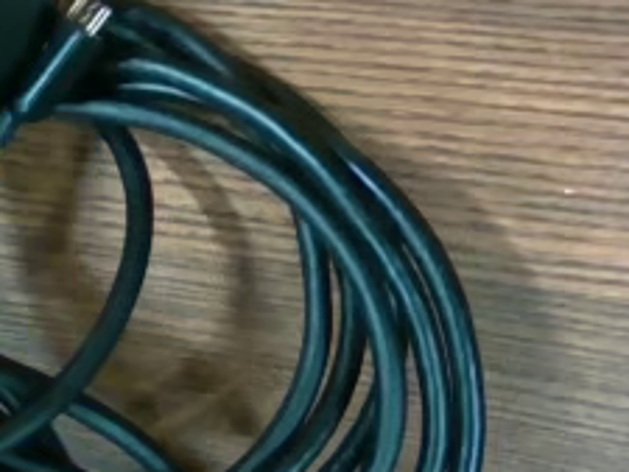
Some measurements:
**Hey, which is nearer the camera, pixel 389,230 or pixel 599,277?**
Pixel 389,230

**What's the camera depth reading for pixel 280,249?**
Approximately 0.202 m

**please estimate depth for pixel 289,456**
Approximately 0.176 m

**how far is pixel 194,308 from pixel 599,277 in real life**
Approximately 0.084 m

**distance camera pixel 194,308**
Approximately 0.203 m

**Let me know the depth of pixel 169,101.**
Approximately 0.183 m

**How far into the scene is pixel 580,233, counting from the camera?**
Approximately 0.201 m

